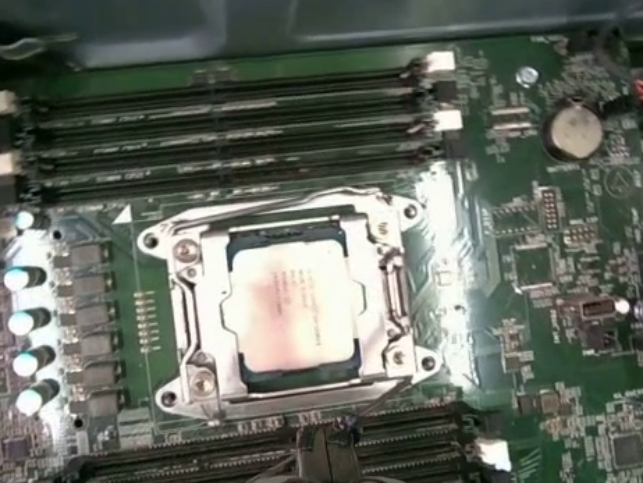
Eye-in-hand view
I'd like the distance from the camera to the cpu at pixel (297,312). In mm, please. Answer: Estimated at 193 mm.
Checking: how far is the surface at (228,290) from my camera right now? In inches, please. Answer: Estimated at 7.5 in.
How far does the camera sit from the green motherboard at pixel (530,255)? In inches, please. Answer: Depth: 8.4 in.
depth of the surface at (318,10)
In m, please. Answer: Approximately 0.174 m.
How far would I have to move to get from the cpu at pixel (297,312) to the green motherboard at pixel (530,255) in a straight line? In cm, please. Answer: Estimated: 9.3 cm.
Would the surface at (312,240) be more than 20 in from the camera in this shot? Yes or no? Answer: no
